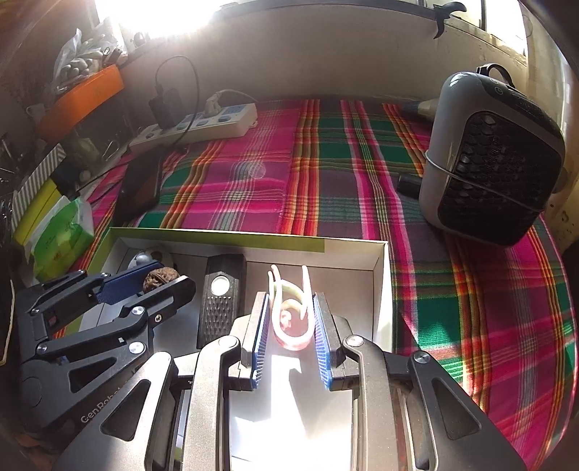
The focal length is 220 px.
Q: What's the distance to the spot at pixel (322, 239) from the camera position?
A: Around 12.8 centimetres.
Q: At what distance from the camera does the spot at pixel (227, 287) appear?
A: Around 13.2 centimetres.
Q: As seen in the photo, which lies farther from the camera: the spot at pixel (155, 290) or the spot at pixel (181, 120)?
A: The spot at pixel (181, 120).
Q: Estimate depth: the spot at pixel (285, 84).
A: Around 34.8 centimetres.
